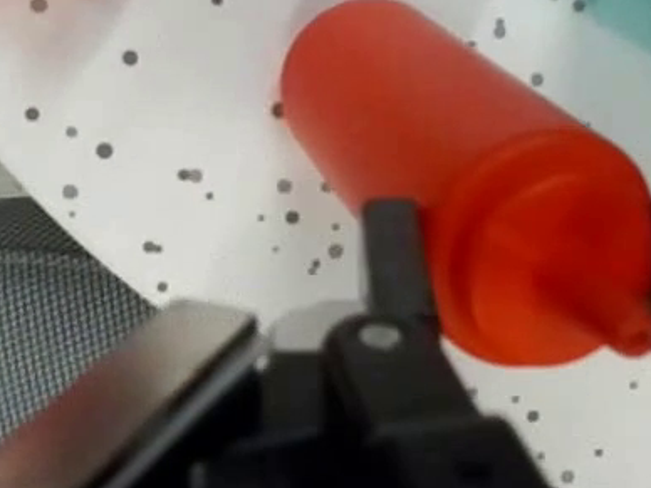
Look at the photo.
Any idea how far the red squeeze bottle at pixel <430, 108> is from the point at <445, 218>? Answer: 2.6 cm
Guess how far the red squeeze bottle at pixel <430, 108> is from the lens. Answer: 18.1 cm
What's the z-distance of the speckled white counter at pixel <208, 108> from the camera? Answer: 24.3 cm
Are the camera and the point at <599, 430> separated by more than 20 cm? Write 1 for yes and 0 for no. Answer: 1
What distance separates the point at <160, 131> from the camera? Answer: 24.3 cm
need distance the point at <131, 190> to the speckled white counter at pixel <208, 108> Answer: 2.3 cm
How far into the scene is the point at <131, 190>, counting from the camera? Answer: 24.6 cm
